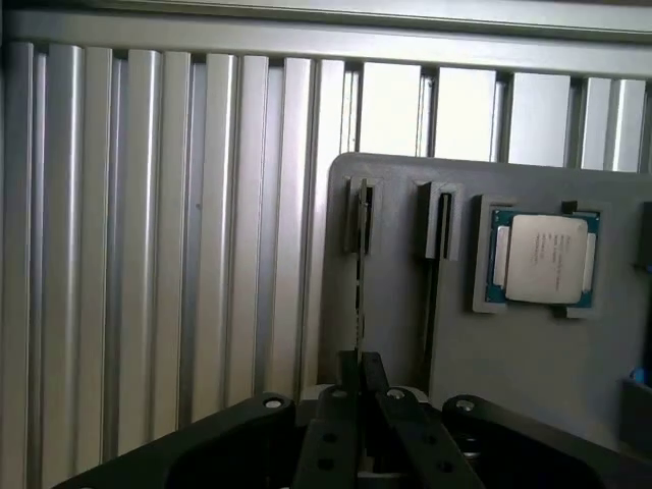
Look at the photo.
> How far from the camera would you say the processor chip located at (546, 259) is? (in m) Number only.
0.190
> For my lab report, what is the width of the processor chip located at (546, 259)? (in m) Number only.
0.037
